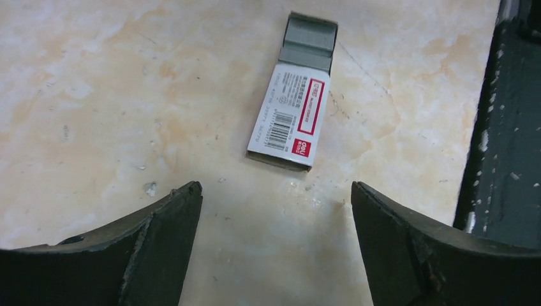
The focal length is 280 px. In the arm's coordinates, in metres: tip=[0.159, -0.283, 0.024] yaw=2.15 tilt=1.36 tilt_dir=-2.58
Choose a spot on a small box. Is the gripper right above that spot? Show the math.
Small box: at (282, 145)
Going straight down, the gripper lands at: (273, 195)
Error right in the image ≈ 0.004 m
Error up in the image ≈ 0.025 m
Image right, in the arm's axes = (cos(yaw), sin(yaw)) = (cos(2.15), sin(2.15)) = (-0.547, 0.837)
Image up, in the arm's axes = (-sin(yaw), cos(yaw)) = (-0.837, -0.547)
Move = error right · image right + error up · image up = 0.004 · (-0.547, 0.837) + 0.025 · (-0.837, -0.547) = (-0.023, -0.010) m
New position = tip + move = (0.159, -0.283) + (-0.023, -0.010) = (0.136, -0.293) m
Length of the move = √((-0.023)² + (-0.010)²) = 0.025 m
Lined up (within 0.02 m)? 0.025 ≥ 0.02, so no
